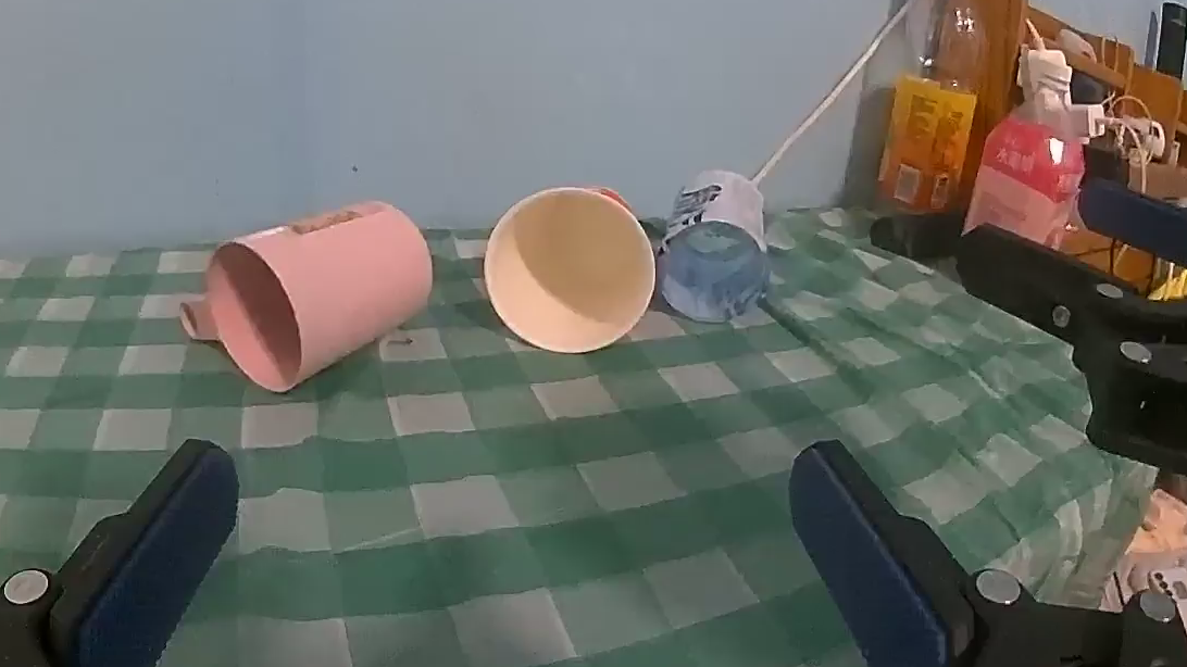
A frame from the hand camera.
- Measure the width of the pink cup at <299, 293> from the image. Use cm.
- 6.5 cm.
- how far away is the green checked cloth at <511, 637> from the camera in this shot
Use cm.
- 18.5 cm.
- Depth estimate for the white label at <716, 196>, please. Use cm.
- 39.6 cm.
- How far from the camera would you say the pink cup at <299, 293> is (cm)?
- 26.7 cm.
